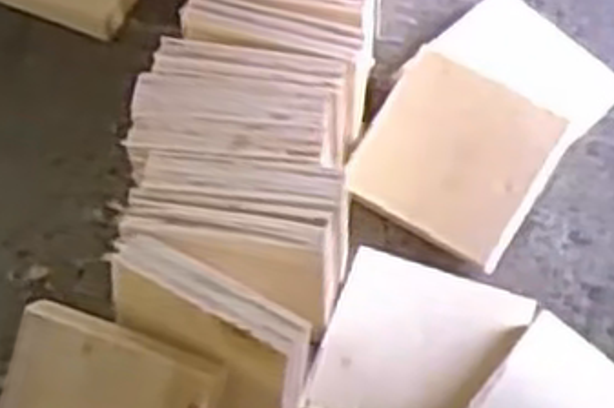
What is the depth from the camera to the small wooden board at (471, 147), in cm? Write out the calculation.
Edge pixels: (376, 113), (533, 205)
True size across the view ≈ 7.5 cm
Size in pixels = √((533 − 376)² + (205 − 113)²) = 182 px
Focal length ≈ 1290 px
Depth = focal length × true size / size in pixels = 1290 × 7.5 / 182 = 53.2 cm
